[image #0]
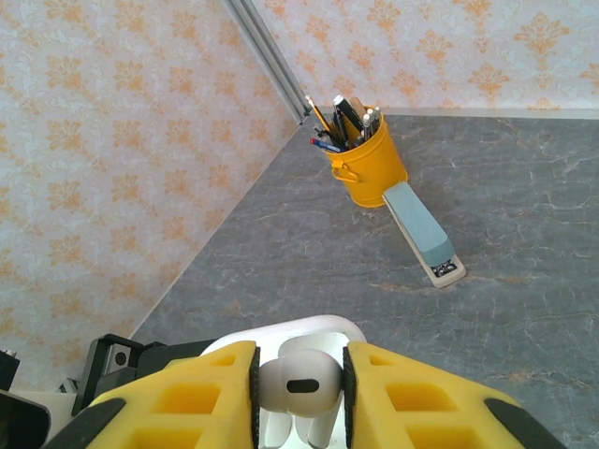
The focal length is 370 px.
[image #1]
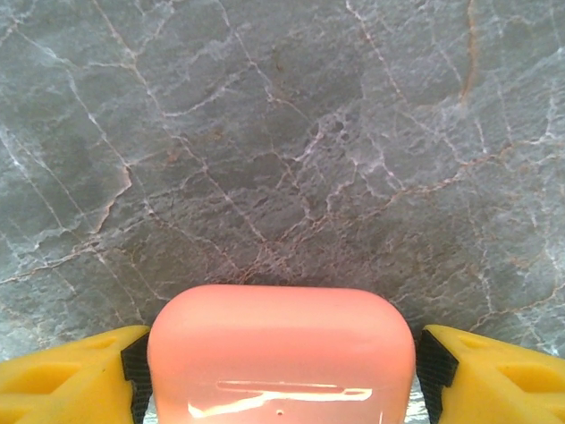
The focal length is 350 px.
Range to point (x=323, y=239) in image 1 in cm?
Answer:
8.4 cm
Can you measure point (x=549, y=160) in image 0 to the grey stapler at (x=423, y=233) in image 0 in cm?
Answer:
20.5 cm
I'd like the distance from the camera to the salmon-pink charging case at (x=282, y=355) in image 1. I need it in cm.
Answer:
7.0 cm
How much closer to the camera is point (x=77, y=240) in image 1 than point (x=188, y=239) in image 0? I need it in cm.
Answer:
67.3 cm
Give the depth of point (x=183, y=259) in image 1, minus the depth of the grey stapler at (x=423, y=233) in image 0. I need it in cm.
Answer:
-31.2 cm
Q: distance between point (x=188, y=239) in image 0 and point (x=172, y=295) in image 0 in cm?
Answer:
14.1 cm
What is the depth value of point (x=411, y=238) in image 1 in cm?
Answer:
8.4 cm
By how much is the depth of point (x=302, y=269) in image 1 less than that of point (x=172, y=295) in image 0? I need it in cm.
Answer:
56.6 cm
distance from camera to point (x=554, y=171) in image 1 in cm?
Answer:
7.8 cm
